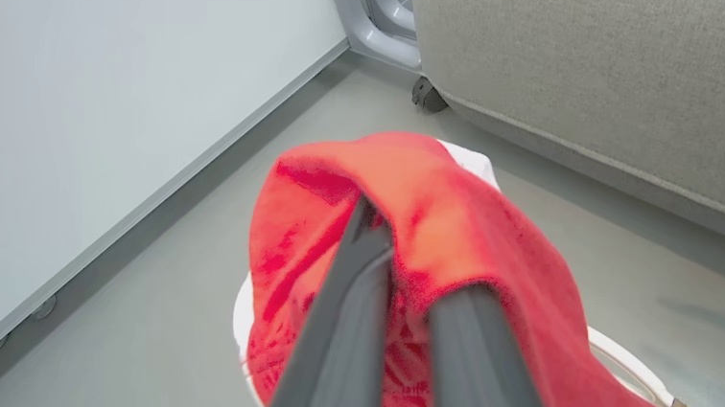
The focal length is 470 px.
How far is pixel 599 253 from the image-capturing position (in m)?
0.519

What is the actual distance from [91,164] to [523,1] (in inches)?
20.16

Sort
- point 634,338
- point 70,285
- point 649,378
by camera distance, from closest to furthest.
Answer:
point 649,378 < point 634,338 < point 70,285

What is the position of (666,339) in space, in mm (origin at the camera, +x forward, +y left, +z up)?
(456, -297, -134)

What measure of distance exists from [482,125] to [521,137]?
0.194ft

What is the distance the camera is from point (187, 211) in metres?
0.717

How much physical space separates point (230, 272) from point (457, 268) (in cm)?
59.6

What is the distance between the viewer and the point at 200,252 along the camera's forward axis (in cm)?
66.7

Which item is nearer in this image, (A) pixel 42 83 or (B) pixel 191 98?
(A) pixel 42 83

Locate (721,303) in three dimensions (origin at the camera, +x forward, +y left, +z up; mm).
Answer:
(459, -361, -102)

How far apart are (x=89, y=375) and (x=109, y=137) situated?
0.288 m

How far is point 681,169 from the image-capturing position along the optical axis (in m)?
0.394

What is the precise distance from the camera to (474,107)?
540 millimetres

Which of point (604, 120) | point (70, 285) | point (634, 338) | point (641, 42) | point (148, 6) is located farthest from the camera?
point (70, 285)

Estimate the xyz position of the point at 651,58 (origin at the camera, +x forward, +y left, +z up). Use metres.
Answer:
(0.338, -0.223, 0.111)

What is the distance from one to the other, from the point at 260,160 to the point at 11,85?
0.334m

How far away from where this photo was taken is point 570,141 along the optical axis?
469 mm

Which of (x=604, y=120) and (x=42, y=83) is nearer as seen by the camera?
(x=604, y=120)

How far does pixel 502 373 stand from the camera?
6.2 centimetres

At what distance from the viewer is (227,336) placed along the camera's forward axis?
22.86 inches

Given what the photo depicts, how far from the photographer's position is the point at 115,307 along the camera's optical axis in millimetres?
651

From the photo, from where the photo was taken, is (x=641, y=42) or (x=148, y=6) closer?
(x=641, y=42)

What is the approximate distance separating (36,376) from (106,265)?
0.154 meters
